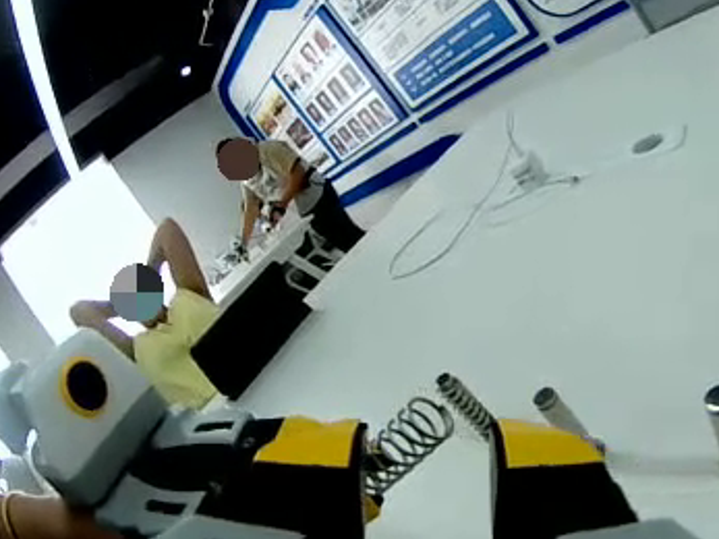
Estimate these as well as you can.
In this picture, how far from the camera is pixel 668,311? Answer in inches. Just the number.
8.7
For this image, determine the depth of pixel 552,463. Answer in inches. Just the number.
3.2
Which lies at a shorter distance from the camera: pixel 284,282 or pixel 527,382?
pixel 527,382
Please compare pixel 456,494 and pixel 477,320 and say which is nearer to the camera.
pixel 456,494
Please tell me the depth of pixel 514,432 as seen from the camera. Answer in inches. Just the number.
3.7
